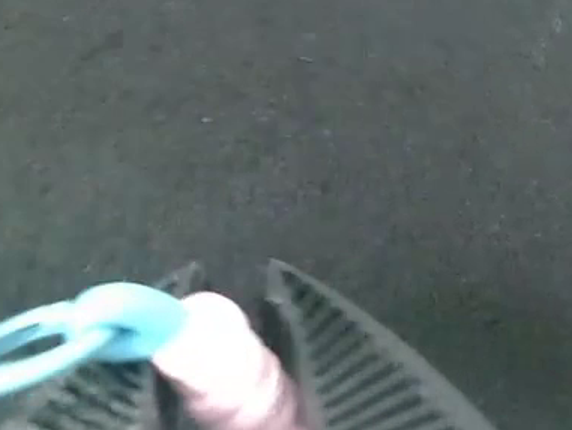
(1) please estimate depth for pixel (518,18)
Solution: about 0.276 m
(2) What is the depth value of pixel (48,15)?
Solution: about 0.284 m
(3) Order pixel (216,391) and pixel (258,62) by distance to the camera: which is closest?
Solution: pixel (216,391)
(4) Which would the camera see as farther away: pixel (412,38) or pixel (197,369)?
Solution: pixel (412,38)
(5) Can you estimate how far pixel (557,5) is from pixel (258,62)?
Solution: about 0.127 m
